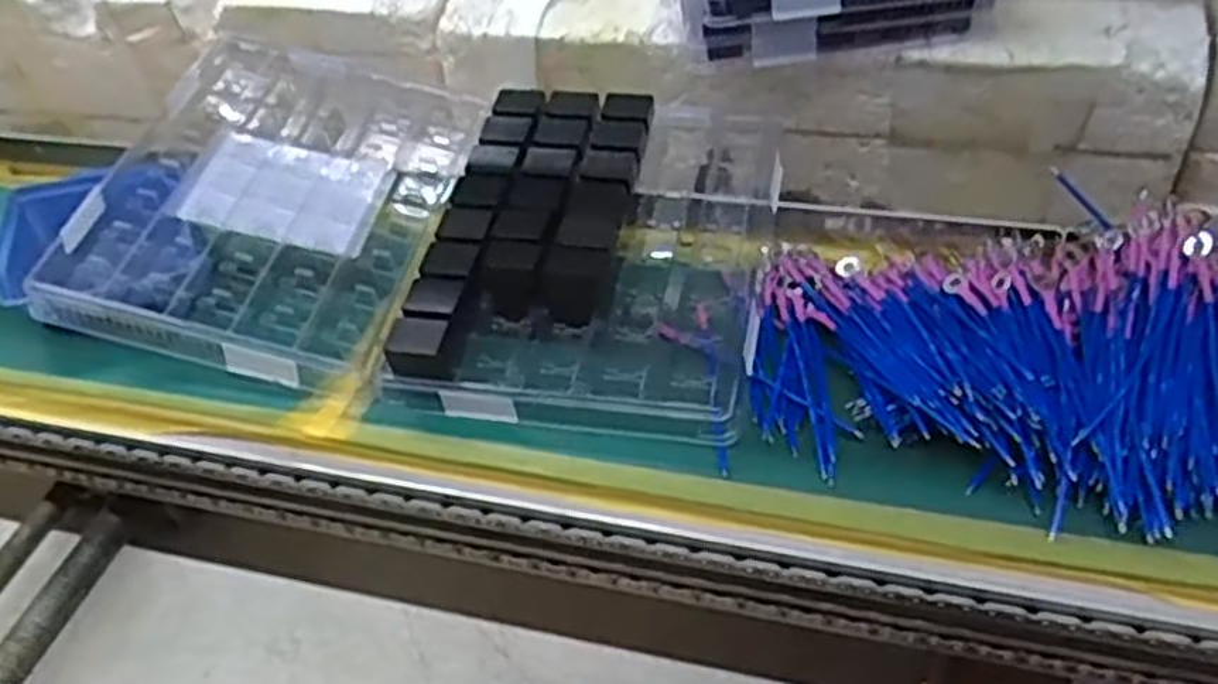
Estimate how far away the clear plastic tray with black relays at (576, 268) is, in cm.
50.2
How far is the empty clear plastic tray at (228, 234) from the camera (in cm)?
52.8
